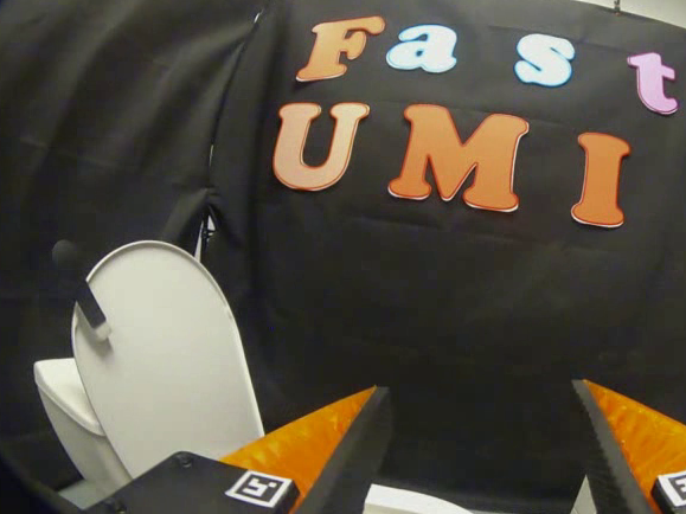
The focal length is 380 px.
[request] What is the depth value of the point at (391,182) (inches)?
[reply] 44.0
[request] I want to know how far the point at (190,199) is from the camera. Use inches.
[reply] 53.2
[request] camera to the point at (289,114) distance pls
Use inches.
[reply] 50.0
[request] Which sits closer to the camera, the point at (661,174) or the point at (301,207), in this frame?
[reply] point at (661,174)
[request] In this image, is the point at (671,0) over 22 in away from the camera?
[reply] yes
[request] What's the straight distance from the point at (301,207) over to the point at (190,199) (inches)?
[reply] 18.6
